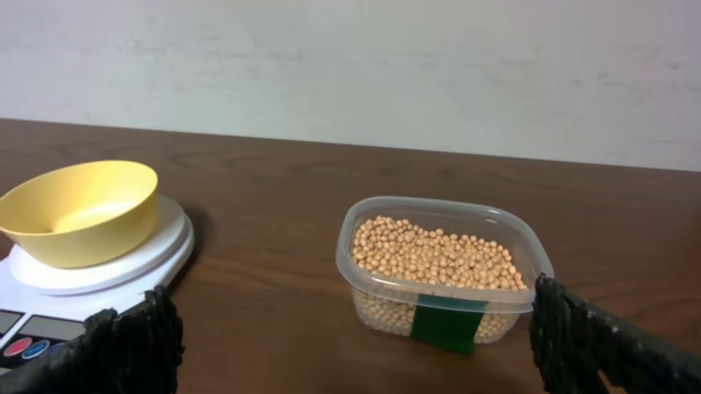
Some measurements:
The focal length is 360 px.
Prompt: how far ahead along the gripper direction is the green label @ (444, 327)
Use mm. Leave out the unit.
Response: 128

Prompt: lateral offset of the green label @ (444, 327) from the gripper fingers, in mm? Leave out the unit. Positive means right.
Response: +72

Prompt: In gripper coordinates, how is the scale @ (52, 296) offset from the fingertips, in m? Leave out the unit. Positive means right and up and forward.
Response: [-0.238, -0.120, +0.150]

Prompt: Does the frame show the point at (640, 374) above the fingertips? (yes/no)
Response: no

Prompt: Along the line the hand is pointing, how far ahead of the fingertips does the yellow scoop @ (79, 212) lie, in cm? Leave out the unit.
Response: 22.6

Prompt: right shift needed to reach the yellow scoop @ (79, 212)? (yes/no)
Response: no

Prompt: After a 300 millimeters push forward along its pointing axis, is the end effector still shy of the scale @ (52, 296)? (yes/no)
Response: no

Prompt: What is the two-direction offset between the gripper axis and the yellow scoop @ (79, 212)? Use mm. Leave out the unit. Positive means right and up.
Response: [-257, -84]

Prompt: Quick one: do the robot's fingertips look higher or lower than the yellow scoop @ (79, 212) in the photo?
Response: lower

